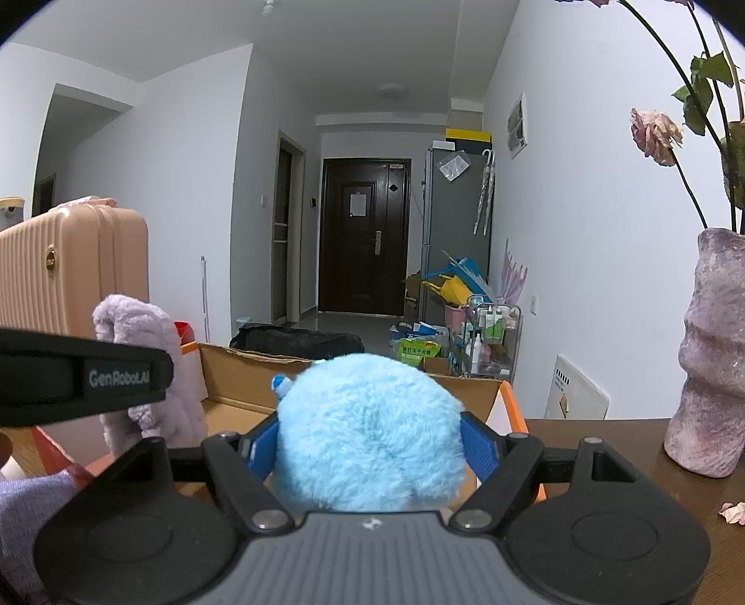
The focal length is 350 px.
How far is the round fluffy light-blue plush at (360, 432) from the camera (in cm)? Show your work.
True span ≈ 6.8 cm
Opposite edges: (278, 432), (460, 432)
Apparent span = 460 - 278 = 182 px
Distance = focal length * true span / apparent span = 350 * 6.8 / 182 = 13.1 cm
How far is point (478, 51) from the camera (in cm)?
193.6
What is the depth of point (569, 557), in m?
0.041
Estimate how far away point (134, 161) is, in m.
2.352
